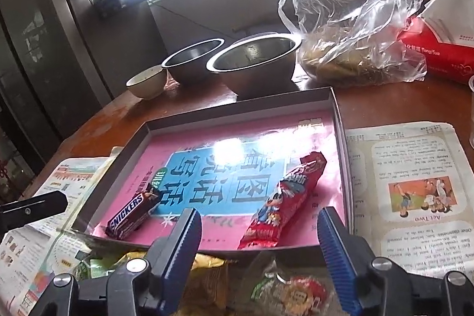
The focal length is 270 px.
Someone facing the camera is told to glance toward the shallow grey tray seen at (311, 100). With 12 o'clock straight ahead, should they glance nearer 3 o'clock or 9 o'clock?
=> 9 o'clock
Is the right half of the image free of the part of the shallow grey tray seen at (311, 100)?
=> No
